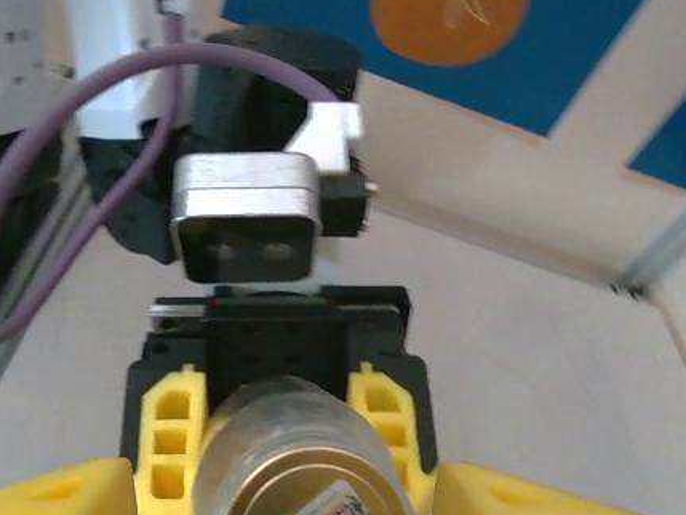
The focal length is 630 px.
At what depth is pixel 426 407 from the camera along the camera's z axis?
20.5 centimetres

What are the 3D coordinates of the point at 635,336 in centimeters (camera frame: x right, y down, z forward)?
(35.2, 9.6, 79.6)

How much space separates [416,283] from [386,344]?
491mm

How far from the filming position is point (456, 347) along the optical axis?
65.4cm

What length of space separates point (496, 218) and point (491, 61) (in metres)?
0.225

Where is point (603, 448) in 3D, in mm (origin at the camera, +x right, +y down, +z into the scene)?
(252, 186, 634)

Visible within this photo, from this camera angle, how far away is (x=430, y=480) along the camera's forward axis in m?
0.191

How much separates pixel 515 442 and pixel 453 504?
0.545m

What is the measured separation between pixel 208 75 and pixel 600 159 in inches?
26.08

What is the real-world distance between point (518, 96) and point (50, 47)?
0.552 metres

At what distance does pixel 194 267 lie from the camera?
0.189 meters

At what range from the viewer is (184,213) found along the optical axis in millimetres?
168

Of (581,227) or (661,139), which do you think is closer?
(661,139)

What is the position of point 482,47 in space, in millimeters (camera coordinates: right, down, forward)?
(151, -231, 712)

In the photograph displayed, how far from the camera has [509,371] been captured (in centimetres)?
65.9

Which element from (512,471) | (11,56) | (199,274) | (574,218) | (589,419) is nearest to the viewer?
(199,274)

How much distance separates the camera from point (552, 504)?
0.258ft

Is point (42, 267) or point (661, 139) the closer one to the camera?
point (42, 267)

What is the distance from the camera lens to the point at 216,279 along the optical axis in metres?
0.196

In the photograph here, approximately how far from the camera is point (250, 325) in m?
0.218

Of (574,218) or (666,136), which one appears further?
(574,218)

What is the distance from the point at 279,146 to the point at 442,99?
1.761 feet

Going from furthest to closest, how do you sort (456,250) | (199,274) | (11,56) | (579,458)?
(456,250) → (579,458) → (11,56) → (199,274)
